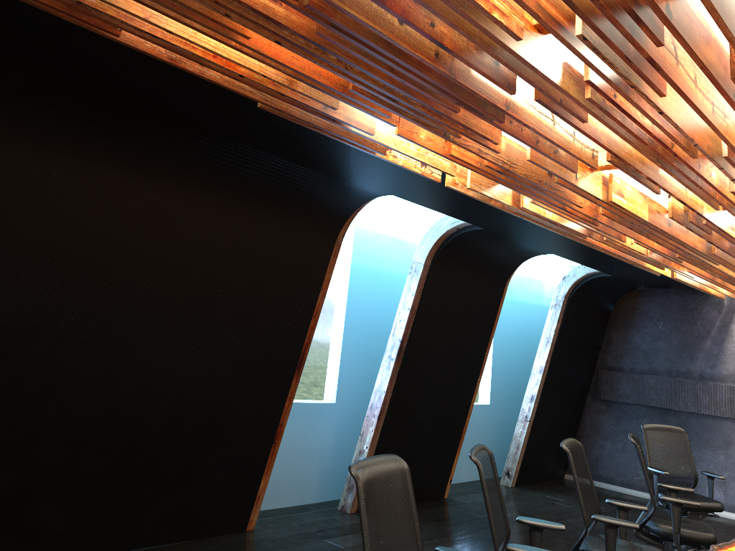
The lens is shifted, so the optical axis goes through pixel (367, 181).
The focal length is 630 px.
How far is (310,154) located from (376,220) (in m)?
3.62

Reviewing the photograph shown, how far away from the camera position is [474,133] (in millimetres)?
3366

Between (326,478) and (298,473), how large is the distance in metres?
0.44

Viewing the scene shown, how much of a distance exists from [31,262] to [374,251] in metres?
4.55

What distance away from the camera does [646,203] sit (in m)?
4.92

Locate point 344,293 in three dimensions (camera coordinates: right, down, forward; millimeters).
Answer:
(-274, 1357, 7625)

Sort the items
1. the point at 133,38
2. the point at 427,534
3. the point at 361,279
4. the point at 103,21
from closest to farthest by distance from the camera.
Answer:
1. the point at 103,21
2. the point at 133,38
3. the point at 427,534
4. the point at 361,279

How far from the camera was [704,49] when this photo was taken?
2402 millimetres

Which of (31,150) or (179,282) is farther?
(179,282)

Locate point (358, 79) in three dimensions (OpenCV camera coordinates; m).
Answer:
(-0.04, -0.47, 2.91)

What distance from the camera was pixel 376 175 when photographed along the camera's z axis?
16.2 ft

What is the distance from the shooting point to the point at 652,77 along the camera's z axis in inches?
101

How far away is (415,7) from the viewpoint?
2352mm

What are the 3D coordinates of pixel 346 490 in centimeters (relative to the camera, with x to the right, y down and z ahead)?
(-23, 332, 676)

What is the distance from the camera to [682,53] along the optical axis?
2.65m

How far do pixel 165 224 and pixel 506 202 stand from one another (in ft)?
8.44

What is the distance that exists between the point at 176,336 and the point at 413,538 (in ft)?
8.18

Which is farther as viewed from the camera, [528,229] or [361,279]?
[361,279]

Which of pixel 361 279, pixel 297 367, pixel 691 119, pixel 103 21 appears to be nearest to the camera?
pixel 103 21

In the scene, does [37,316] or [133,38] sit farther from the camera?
[37,316]

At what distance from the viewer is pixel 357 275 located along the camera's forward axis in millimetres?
7736

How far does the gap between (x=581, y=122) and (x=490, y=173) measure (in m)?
1.07

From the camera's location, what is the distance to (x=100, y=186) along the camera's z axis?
169 inches
